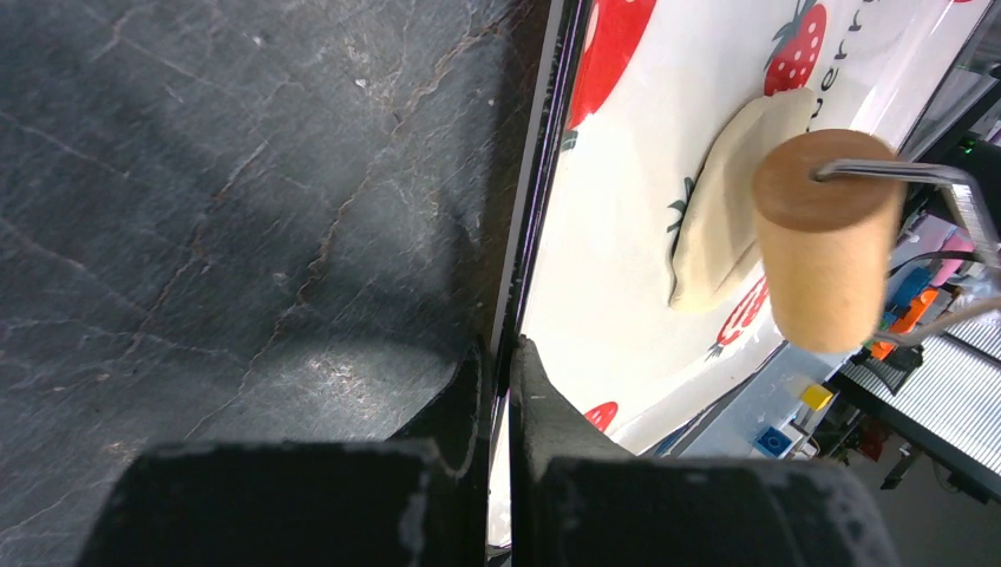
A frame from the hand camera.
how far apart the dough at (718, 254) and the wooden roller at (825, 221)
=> ~6.1 cm
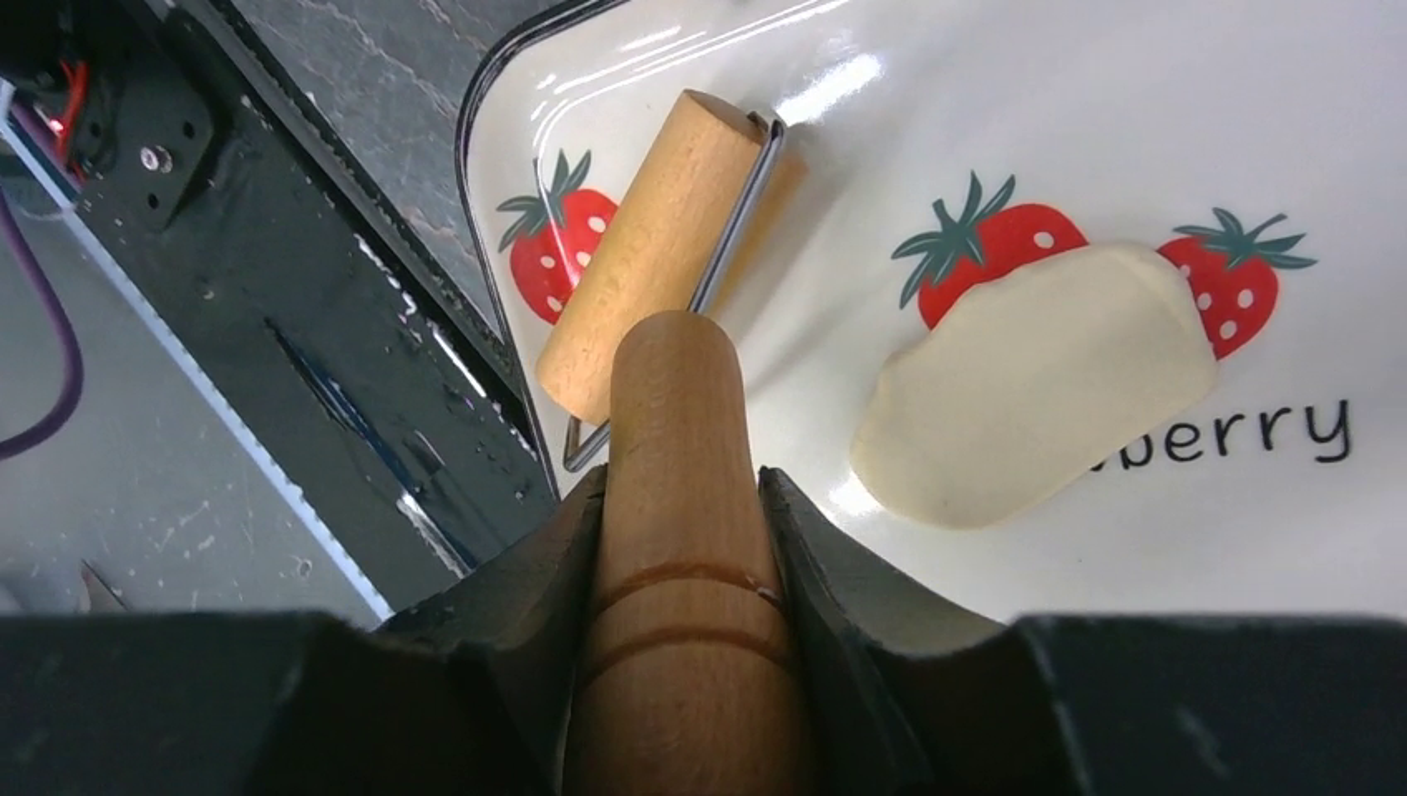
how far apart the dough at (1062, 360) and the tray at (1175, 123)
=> ~6.3 cm
